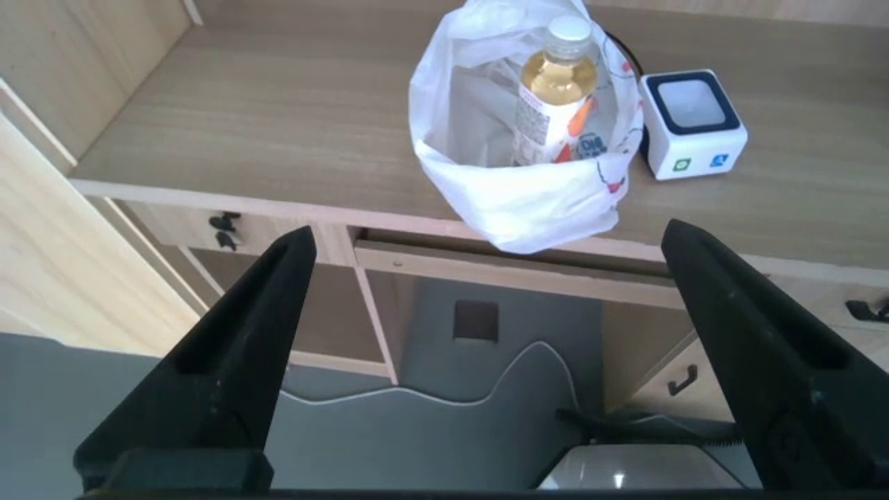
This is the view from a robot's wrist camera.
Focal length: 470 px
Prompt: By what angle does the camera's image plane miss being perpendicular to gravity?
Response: 35 deg

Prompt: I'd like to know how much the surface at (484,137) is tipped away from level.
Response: 1 deg

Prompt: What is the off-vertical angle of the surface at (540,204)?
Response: 16 deg

